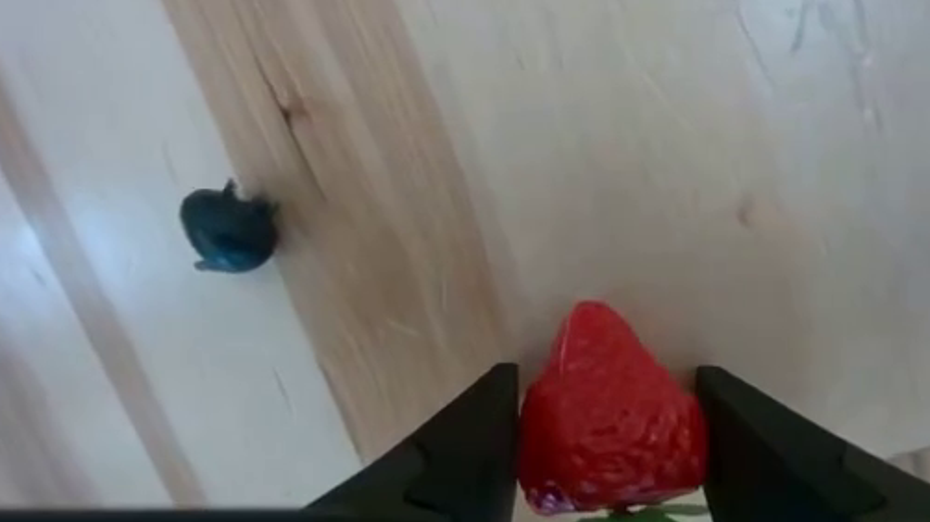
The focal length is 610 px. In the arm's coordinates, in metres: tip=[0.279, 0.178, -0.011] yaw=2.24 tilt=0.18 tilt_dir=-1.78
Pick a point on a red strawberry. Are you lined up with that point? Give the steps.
Red strawberry: pixel (610, 428)
Spot straight below the gripper: (608, 389)
Gap right in the image ≈ 0.000 m
Gap up in the image ≈ 0.003 m
Image right, in the arm's axes = (cos(yaw), sin(yaw)) = (cos(2.24), sin(2.24)) = (-0.620, 0.784)
Image up, in the arm's axes = (-sin(yaw), cos(yaw)) = (-0.784, -0.620)
Move = gap right · image right + gap up · image up = 0.000 · (-0.620, 0.784) + 0.003 · (-0.784, -0.620) = (-0.002, -0.002) m
Target = tip + move = (0.279, 0.178) + (-0.002, -0.002) = (0.277, 0.176) m
Distance to move = √((-0.002)² + (-0.002)²) = 0.003 m
Lined up (within 0.02 m)? 0.003 < 0.02, so yes
